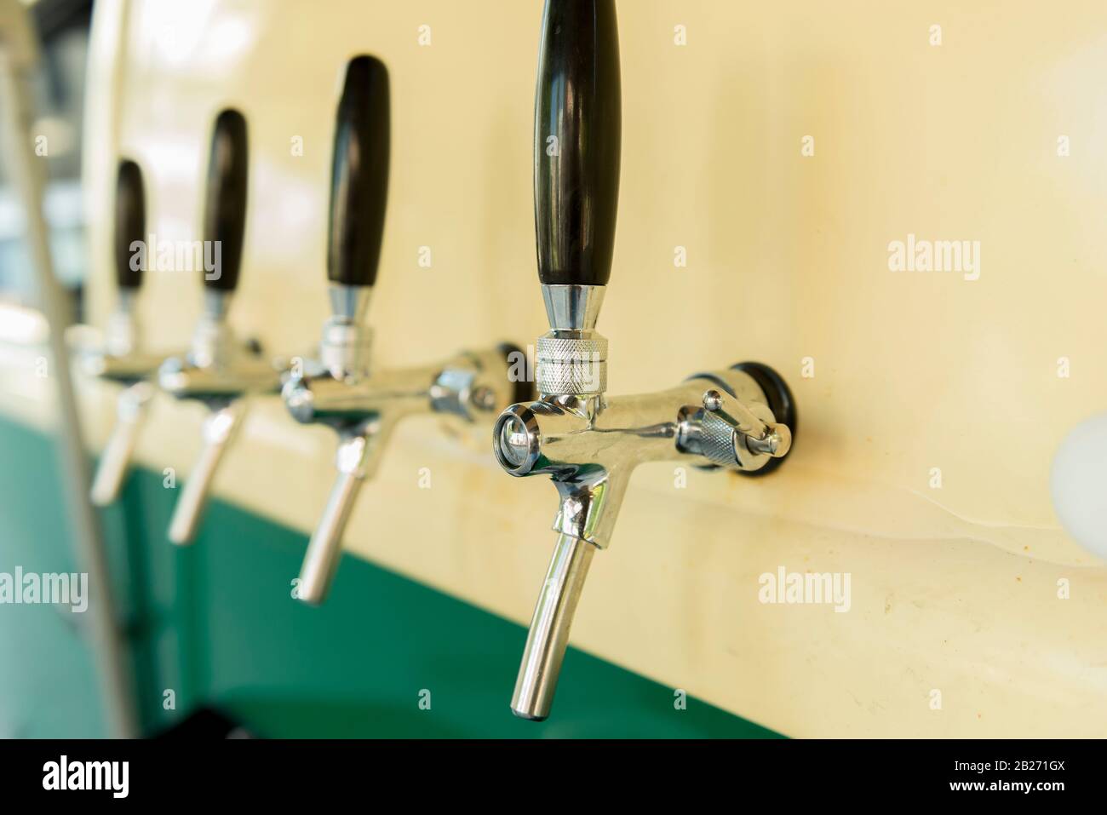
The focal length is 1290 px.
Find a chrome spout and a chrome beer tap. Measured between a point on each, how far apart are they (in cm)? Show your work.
Chrome spout: pixel (552, 629), depth ≈ 47.3 cm
Chrome beer tap: pixel (349, 331), depth ≈ 58.8 cm
Difference in the image plane ≈ 14.9 cm
Depth difference = 58.8 - 47.3 = 11.5 cm
Distance = sqrt(difference in the image plane^2 + depth difference^2) = sqrt(14.9^2 + 11.5^2) = 18.8 cm
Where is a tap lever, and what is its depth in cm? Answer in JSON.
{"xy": [360, 175], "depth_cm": 58.0}
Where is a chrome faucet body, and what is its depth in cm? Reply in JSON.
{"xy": [612, 454], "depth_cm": 47.6}
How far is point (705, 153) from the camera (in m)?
0.54
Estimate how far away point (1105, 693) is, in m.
0.44
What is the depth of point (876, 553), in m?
0.50
